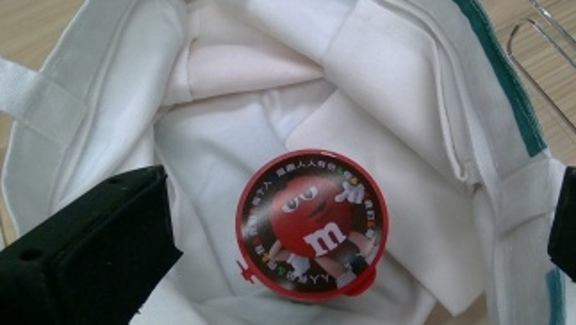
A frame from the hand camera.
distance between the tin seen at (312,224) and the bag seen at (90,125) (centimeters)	13.6
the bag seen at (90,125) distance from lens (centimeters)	20.3
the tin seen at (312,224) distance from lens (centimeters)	15.9
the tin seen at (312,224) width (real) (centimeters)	6.3
